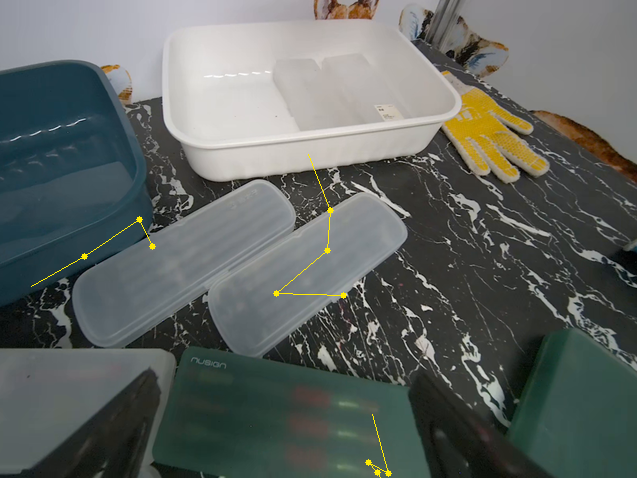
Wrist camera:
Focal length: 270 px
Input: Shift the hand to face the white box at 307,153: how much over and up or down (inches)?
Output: Jog 0.8 inches right and 1.1 inches up.
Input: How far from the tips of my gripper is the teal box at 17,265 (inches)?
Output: My estimate: 9.0 inches.
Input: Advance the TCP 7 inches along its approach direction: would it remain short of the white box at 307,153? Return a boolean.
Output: true
